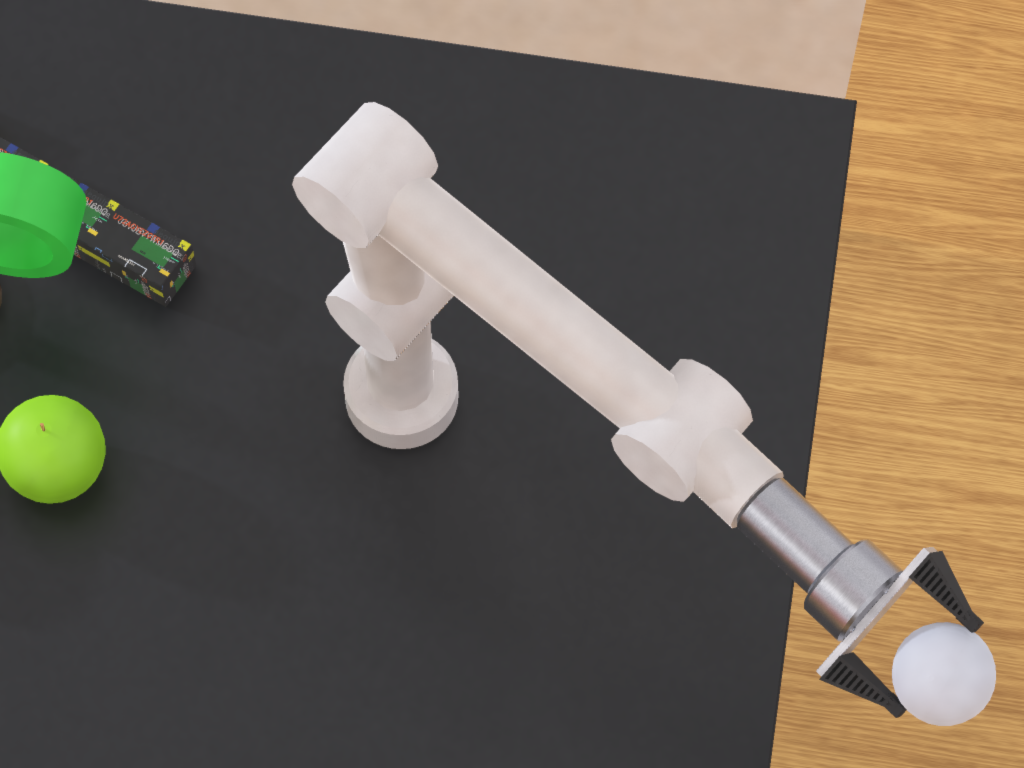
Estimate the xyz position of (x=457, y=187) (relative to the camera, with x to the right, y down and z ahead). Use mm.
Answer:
(-43, -153, 2312)

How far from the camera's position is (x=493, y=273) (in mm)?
1925

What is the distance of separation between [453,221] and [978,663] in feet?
1.443

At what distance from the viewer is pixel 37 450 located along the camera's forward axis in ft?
7.036

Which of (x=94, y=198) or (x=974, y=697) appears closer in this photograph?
(x=974, y=697)

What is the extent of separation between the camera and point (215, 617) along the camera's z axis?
2.169m

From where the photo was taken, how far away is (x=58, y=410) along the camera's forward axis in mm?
2159

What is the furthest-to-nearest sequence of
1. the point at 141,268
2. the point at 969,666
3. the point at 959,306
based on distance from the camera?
the point at 959,306
the point at 141,268
the point at 969,666

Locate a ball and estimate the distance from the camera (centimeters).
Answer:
(943, 674), 187.8 centimeters

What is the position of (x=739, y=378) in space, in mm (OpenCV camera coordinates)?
(173, -4, 2247)

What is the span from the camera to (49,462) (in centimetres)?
214.5

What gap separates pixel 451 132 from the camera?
2331mm

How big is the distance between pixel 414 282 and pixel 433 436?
0.723 ft

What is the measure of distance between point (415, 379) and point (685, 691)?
11.78 inches

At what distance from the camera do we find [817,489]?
3083 millimetres

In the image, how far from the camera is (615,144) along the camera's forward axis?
232.7cm

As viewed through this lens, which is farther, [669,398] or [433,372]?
[433,372]

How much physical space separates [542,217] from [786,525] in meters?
0.460
